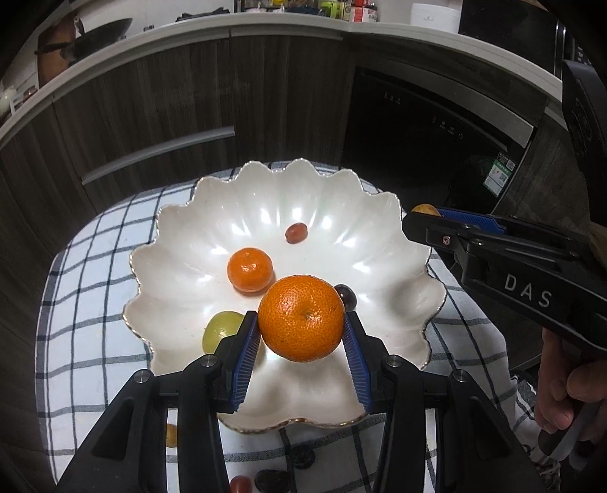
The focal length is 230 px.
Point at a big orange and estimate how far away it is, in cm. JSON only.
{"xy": [300, 312], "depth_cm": 10.5}
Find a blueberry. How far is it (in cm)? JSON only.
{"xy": [302, 456], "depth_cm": 13.3}
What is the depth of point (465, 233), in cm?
8.5
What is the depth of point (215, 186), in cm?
25.8
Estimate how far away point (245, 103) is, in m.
0.60
